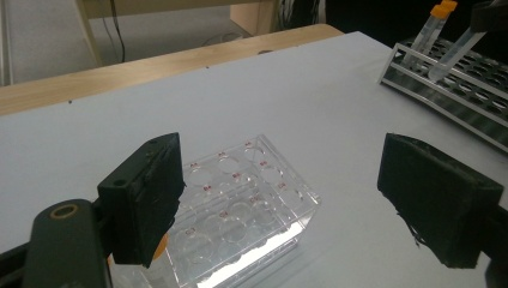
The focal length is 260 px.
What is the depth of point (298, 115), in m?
0.368
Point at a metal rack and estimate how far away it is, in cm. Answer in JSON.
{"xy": [467, 96], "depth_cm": 36.7}
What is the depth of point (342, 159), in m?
0.319
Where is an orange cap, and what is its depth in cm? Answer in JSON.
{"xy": [440, 12], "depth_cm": 37.1}
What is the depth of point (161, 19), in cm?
217.4
